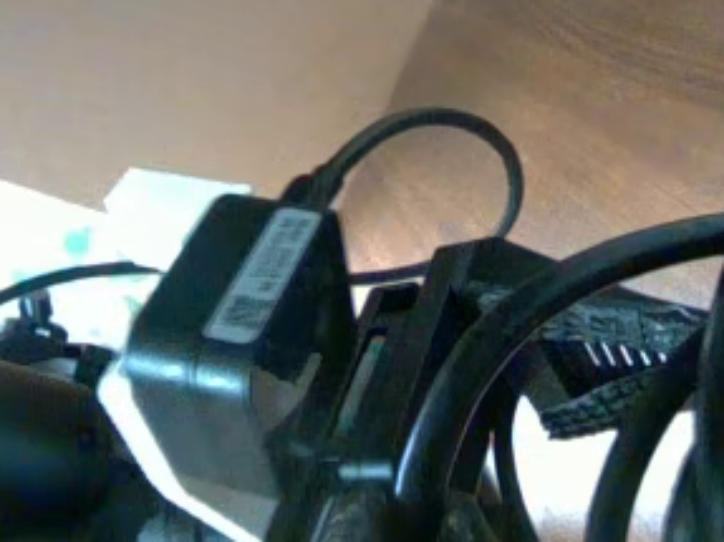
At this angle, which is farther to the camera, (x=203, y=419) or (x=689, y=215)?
(x=689, y=215)

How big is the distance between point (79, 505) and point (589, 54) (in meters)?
0.551

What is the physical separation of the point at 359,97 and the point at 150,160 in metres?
0.262

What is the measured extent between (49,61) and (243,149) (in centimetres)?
23.4

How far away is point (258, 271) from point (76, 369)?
0.505 ft

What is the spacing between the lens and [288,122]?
1.003 m

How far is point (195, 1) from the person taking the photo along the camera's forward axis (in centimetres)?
91.9

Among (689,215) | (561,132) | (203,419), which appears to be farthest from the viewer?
(561,132)

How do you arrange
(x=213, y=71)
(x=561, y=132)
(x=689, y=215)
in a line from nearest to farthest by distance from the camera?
1. (x=689, y=215)
2. (x=561, y=132)
3. (x=213, y=71)

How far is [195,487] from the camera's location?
165mm

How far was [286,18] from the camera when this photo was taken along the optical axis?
949 mm

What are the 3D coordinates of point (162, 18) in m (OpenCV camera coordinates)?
(-0.221, -0.283, 0.920)

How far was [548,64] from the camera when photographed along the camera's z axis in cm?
69.5

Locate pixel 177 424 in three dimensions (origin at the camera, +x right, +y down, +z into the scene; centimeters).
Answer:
(-3.2, 2.7, 15.0)

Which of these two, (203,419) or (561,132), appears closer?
(203,419)

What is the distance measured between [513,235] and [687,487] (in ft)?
1.884

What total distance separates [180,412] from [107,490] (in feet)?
0.287

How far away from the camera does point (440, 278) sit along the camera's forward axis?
205mm

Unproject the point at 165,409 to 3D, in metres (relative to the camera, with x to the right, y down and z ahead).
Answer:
(-0.034, 0.024, 0.147)

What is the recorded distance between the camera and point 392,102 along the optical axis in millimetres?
1005

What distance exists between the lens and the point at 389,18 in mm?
978

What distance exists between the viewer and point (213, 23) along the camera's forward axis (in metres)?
0.934
